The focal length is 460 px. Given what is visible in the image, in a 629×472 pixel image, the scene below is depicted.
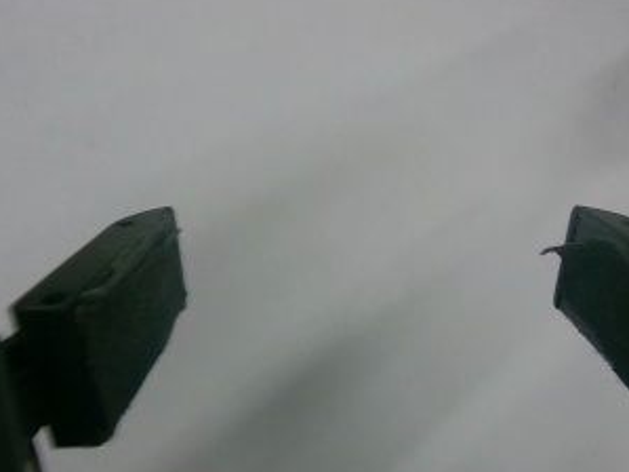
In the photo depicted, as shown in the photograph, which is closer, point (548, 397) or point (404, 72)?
point (548, 397)

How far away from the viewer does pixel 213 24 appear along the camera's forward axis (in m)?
0.216

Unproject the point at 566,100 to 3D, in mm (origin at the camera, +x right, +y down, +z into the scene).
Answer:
(134, -72, 235)

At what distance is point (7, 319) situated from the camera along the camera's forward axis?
0.465 feet

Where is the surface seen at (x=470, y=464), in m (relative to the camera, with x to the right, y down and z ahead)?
(0.050, 0.073, 0.143)

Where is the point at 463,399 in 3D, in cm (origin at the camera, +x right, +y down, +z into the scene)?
(5.1, 5.6, 15.2)

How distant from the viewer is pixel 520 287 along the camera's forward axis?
0.580 ft

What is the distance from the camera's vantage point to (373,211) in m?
0.182

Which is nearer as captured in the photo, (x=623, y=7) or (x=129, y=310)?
(x=129, y=310)

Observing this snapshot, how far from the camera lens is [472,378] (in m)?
0.156

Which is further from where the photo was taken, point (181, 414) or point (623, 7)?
point (623, 7)

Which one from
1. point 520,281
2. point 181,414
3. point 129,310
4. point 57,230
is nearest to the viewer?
point 129,310

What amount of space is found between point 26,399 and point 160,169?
0.391 ft

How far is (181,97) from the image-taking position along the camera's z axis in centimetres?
19.2

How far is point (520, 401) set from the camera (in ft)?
0.508

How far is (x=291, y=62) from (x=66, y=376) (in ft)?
0.585

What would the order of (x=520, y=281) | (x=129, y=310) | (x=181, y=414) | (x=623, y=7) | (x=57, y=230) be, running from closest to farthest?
1. (x=129, y=310)
2. (x=181, y=414)
3. (x=57, y=230)
4. (x=520, y=281)
5. (x=623, y=7)

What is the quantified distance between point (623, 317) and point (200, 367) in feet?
0.377

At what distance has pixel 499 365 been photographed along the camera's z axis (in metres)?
0.160

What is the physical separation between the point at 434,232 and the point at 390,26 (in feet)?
0.402

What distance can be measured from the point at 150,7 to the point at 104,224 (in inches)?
4.52

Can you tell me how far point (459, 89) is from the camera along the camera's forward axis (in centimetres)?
22.4

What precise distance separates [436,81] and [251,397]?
171mm
